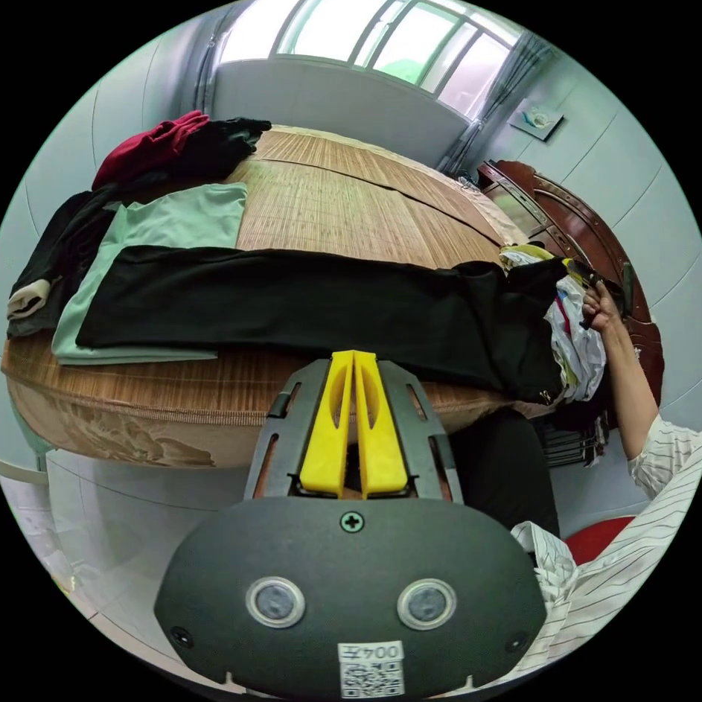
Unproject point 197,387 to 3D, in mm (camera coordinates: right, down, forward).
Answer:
(-191, 44, 218)

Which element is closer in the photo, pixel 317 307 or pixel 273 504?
pixel 273 504

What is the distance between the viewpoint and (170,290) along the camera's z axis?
0.236 metres

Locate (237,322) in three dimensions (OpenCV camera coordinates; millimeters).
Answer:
(-150, -38, 253)

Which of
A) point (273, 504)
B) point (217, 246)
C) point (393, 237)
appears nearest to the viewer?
point (273, 504)

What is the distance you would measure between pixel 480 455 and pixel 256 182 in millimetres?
905

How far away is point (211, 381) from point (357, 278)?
0.946ft

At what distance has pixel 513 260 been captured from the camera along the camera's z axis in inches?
29.97

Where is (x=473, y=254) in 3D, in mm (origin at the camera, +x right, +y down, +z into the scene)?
(475, -376, 689)

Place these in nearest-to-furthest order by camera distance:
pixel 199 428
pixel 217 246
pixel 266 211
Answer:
pixel 199 428 → pixel 217 246 → pixel 266 211

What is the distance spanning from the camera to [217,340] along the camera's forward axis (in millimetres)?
224

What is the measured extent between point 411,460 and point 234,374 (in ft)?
0.795

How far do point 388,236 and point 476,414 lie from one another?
1.580 feet

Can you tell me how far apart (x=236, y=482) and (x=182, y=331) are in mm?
734

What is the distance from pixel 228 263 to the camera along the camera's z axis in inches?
11.27

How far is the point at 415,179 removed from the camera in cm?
94.4

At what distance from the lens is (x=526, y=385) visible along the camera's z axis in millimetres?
380

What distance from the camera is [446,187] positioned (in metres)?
1.145

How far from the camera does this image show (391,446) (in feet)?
0.236

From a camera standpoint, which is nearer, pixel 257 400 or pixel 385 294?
pixel 257 400

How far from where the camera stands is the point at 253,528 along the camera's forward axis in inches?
1.60

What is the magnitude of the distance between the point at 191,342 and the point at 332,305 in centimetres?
20.7

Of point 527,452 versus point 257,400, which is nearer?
point 257,400
